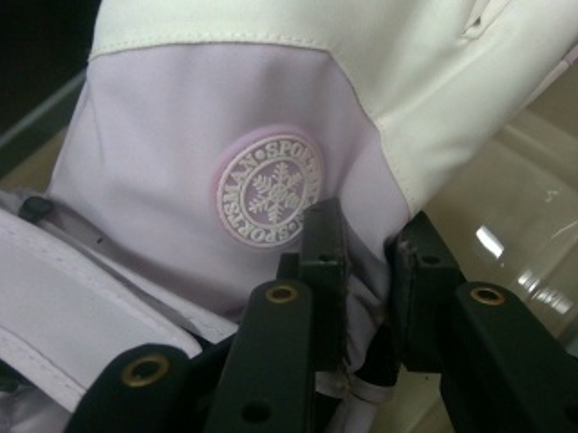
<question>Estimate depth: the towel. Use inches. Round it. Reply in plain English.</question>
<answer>I can't find the towel in this picture.</answer>
<question>I want to know how far point (x=423, y=56) is from the camera. Use inches. Round it. Reply in plain English.</question>
<answer>I'd say 3 inches.</answer>
<question>At which pixel can you see the round snowflake badge, and how far away, in inches?</question>
<answer>(x=270, y=190), 3 inches</answer>
<question>How far does point (x=65, y=327) lie from the point of view of this shot? Use inches. Round it. Reply in plain English.</question>
<answer>Maybe 3 inches.</answer>
